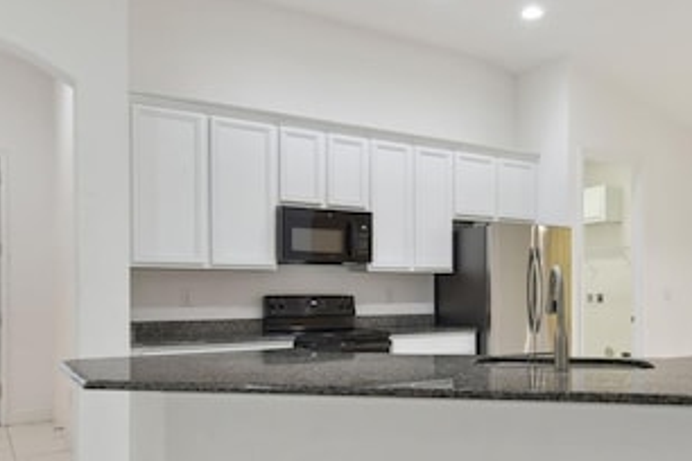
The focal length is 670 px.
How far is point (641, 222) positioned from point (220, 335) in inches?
158

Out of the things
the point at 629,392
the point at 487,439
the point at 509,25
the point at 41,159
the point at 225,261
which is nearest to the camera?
the point at 629,392

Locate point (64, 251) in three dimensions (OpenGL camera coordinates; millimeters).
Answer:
(-2051, -184, -5202)

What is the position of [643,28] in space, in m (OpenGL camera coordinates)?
(2.28, 1.53, -5.06)

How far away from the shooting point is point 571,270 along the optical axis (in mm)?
5389

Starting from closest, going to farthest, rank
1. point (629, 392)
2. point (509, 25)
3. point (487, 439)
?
point (629, 392) < point (487, 439) < point (509, 25)

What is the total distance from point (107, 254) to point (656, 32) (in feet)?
13.9

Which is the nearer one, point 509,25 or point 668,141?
point 509,25

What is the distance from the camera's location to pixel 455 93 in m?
5.76

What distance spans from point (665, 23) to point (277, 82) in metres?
2.93

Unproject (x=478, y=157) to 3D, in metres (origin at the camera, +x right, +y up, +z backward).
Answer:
(1.10, 0.59, -5.48)

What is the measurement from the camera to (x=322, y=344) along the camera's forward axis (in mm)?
4559

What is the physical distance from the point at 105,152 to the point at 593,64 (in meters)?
3.97

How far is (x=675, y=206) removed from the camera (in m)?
6.45

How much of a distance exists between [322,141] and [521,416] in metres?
3.15

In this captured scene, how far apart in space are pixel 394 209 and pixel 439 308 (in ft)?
3.26

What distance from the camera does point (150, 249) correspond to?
4070mm

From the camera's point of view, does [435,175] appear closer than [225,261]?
No

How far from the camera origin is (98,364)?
2.42 meters

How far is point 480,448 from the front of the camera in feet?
6.45

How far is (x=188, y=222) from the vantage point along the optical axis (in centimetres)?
421

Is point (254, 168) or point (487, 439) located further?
point (254, 168)

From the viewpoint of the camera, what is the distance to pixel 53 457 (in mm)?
4616
